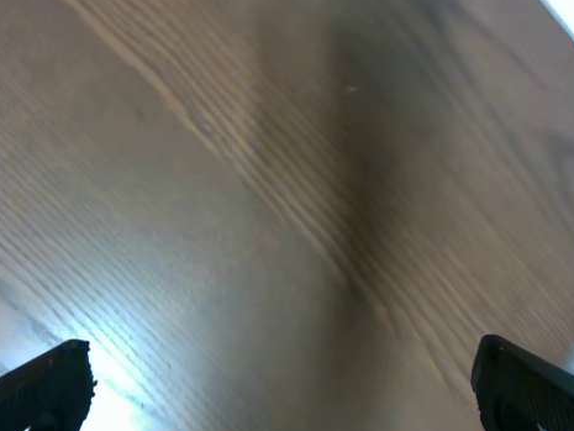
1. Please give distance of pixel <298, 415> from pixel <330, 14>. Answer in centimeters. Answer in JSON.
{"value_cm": 36}
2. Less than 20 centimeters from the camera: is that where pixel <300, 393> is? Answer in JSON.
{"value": false}
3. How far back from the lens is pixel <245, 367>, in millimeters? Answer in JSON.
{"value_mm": 336}
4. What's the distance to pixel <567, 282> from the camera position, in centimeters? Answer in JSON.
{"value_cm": 42}
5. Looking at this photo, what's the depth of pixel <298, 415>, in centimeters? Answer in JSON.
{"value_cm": 35}
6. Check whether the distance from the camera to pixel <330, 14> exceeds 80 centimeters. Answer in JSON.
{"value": false}
